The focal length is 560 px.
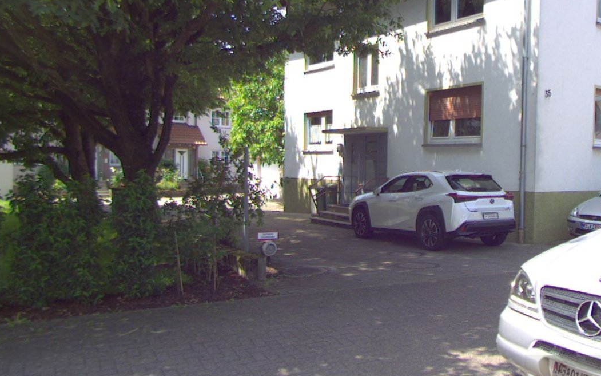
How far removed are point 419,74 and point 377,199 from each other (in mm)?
3933

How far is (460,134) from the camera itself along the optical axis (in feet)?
43.2

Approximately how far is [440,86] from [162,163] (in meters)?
25.9

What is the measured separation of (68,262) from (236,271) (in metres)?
2.19

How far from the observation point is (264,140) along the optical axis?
28426 mm

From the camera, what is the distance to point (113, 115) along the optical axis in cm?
1065

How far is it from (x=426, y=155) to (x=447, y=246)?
4.06 meters

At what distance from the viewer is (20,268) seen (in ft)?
19.7

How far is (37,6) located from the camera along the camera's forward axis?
4398mm

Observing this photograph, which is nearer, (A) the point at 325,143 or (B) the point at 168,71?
(B) the point at 168,71

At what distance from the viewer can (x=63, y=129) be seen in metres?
18.5

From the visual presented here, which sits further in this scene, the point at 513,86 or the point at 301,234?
the point at 301,234

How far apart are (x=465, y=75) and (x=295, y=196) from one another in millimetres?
9577

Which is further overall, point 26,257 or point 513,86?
point 513,86

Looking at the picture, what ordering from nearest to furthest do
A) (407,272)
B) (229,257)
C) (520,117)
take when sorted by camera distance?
1. (407,272)
2. (229,257)
3. (520,117)

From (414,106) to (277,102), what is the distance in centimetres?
1294

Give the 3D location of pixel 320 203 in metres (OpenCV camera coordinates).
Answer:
(0.70, 0.48, 18.49)

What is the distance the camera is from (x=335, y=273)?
763 centimetres

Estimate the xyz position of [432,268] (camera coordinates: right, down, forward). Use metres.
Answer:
(1.88, 1.10, 7.79)

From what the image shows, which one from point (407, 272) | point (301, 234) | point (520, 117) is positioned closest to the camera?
point (407, 272)

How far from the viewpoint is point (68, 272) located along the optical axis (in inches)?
242

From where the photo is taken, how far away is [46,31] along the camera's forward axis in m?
8.73

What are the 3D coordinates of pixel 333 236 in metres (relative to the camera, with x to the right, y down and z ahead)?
(0.75, 1.01, 12.26)
